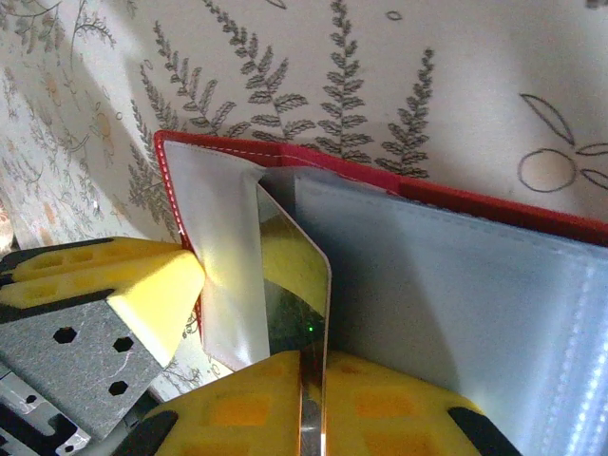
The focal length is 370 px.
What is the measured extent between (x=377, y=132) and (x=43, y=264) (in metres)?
0.135

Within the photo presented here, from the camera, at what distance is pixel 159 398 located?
0.271 meters

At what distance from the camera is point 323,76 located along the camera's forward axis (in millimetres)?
87

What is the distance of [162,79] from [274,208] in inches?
2.82

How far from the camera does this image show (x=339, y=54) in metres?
0.083

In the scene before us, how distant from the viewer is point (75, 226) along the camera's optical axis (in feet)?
0.853

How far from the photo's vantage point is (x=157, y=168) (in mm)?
155

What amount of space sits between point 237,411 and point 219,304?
0.082 m

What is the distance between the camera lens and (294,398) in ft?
0.224

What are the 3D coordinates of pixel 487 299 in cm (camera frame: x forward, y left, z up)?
(6.6, -3.2, -1.3)

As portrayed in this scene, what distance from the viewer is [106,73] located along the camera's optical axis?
15.5cm

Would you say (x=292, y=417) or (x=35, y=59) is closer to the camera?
(x=292, y=417)

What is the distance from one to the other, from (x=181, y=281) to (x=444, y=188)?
0.341ft

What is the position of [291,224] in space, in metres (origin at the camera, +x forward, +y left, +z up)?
(0.089, 0.004, 0.001)

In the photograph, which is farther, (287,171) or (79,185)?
(79,185)

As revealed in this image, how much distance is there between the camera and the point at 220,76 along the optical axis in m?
0.110

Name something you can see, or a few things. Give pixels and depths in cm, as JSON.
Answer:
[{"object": "credit card", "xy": [295, 275], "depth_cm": 9.2}]

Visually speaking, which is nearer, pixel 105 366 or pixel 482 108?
pixel 482 108
